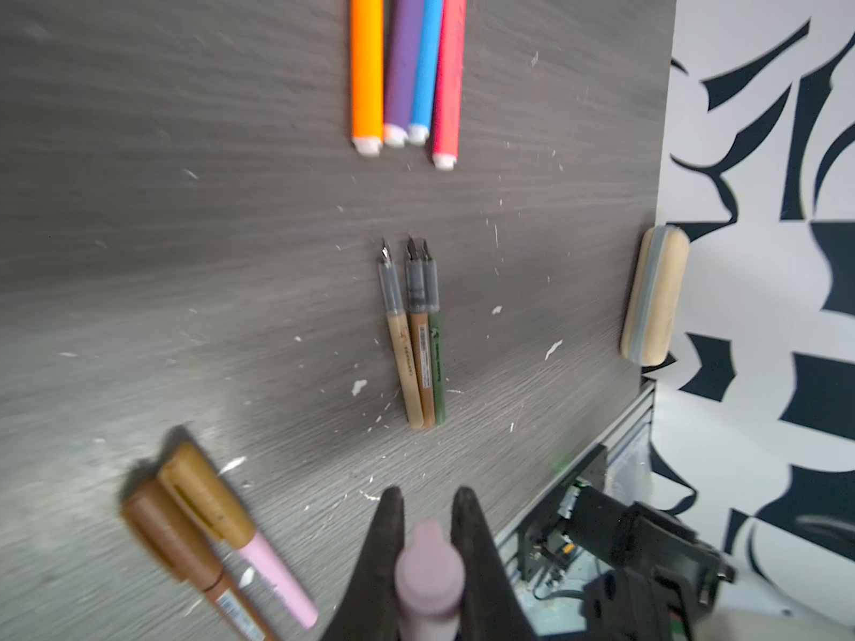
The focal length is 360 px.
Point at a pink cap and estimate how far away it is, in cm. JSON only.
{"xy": [430, 566], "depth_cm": 6.4}
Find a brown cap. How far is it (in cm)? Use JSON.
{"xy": [159, 524], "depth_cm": 15.0}
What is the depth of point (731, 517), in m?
0.59
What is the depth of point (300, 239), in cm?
18.4
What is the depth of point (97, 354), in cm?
13.8
